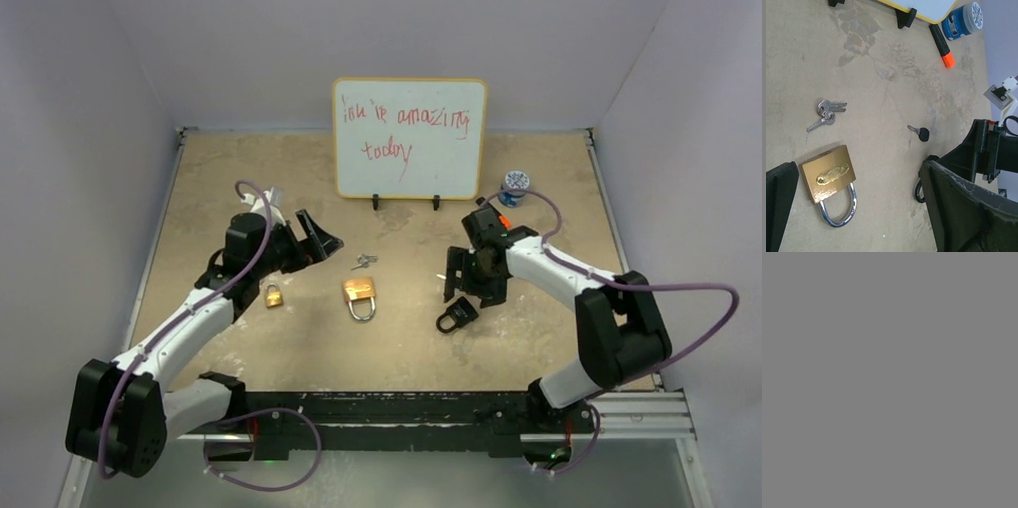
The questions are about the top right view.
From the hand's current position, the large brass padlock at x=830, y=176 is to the left.
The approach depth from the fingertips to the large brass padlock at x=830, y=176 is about 6.1 centimeters.
